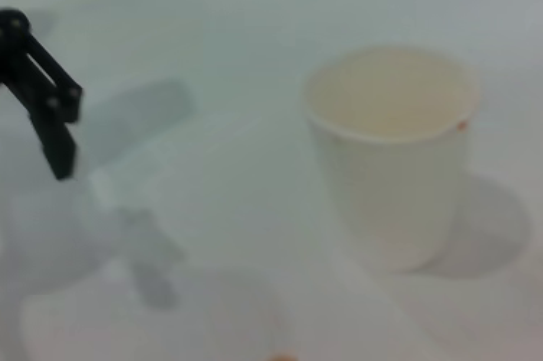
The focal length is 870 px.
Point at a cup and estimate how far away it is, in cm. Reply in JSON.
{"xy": [391, 153], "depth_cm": 35.5}
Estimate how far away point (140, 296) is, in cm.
40.6
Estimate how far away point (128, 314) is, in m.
0.399
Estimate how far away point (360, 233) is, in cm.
39.5
